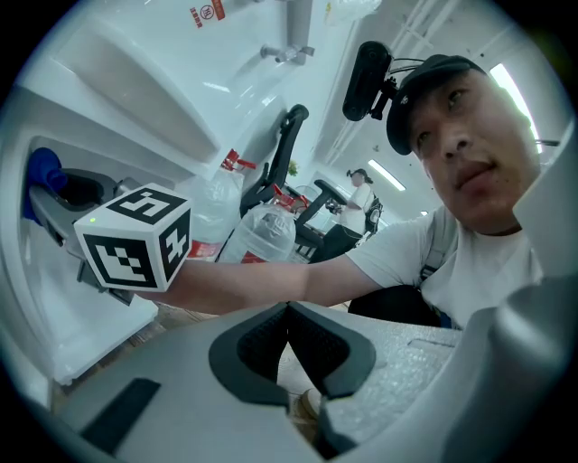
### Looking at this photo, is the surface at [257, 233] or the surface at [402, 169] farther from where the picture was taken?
The surface at [402, 169].

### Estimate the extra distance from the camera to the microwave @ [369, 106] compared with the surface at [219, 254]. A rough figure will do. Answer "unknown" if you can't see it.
unknown

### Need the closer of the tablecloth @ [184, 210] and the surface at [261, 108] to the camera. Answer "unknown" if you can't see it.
unknown

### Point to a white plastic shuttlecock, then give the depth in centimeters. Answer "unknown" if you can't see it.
unknown

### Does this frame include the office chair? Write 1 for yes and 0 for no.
1

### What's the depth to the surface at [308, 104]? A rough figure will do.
110 cm.

